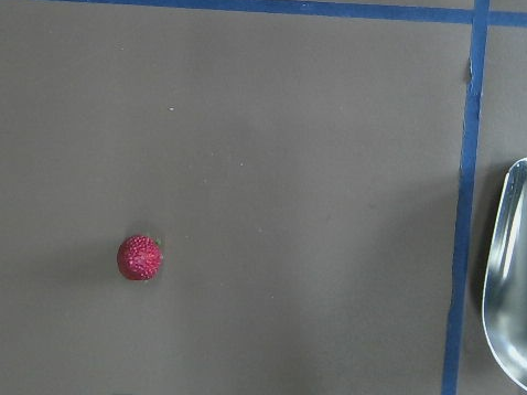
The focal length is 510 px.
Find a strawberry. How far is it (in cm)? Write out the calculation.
Pixel: (140, 256)
Opposite edges: (117, 257), (162, 257)
Size in the image = 162 − 117 = 45 px
Actual size ≈ 3.1 cm
Depth = focal length × actual size ÷ size in the image = 510 × 3.1 ÷ 45 = 35.1 cm
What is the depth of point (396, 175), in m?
0.358
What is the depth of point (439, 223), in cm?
35.4
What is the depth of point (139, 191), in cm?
38.1
